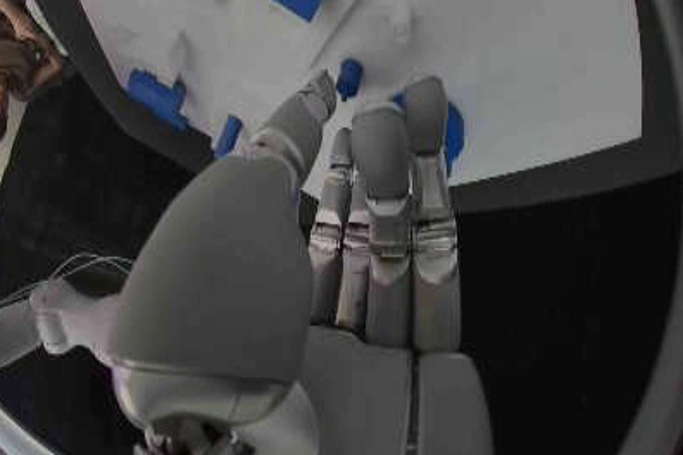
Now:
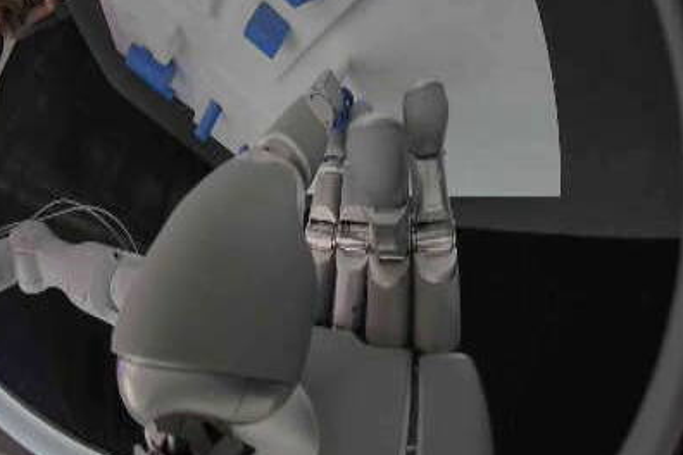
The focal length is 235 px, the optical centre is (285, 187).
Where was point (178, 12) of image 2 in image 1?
[179, 11]
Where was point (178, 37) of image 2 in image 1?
[182, 45]
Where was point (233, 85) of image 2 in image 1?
[255, 89]
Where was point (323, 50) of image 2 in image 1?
[372, 6]
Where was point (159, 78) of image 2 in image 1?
[166, 105]
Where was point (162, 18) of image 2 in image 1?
[162, 25]
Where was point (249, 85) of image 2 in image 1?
[274, 83]
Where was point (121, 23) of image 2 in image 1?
[119, 50]
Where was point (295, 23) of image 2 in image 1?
out of view
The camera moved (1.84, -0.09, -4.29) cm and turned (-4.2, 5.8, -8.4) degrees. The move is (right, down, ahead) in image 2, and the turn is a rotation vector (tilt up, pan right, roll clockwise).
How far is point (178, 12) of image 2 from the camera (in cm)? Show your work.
In image 1: (179, 11)
Lens distortion: too large to triangulate
Depth by eye ≈ 16.3 cm
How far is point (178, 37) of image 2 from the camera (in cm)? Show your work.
In image 1: (182, 45)
Lens distortion: too large to triangulate
Depth by eye ≈ 19.8 cm
